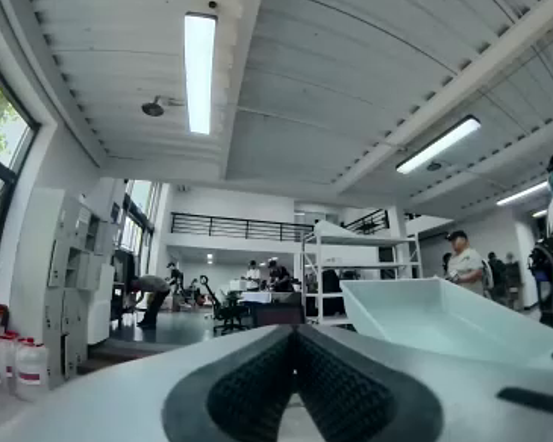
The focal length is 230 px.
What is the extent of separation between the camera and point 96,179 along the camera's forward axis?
3.004m

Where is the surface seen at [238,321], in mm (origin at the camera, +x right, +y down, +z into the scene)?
(-762, 2006, 4298)

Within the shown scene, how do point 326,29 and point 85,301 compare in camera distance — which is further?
point 85,301

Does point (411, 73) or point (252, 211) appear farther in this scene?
point (252, 211)

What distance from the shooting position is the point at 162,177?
3307 millimetres

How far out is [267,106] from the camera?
89.51 inches

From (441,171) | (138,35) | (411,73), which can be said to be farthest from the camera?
(441,171)

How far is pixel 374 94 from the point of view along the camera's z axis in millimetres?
2012

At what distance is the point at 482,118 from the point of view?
2035mm

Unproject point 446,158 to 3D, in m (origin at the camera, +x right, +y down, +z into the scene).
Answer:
(2.671, -0.982, 2.960)

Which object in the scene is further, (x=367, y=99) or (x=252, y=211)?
(x=252, y=211)

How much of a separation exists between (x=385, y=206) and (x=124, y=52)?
4731 mm

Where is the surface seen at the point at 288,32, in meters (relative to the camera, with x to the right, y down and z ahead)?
(0.079, -1.479, 1.452)

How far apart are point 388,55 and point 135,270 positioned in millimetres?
5801

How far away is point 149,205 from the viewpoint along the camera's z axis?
6.044m

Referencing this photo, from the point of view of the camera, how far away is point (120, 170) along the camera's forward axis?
10.422ft

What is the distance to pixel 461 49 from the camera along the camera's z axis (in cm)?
130.6

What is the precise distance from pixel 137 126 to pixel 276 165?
2.054 metres

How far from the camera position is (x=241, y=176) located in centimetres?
361.4

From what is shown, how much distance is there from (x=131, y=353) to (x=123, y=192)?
305.5cm

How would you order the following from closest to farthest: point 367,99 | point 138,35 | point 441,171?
point 138,35, point 367,99, point 441,171

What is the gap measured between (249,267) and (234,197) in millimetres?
1976

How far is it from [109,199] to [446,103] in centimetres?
507.8
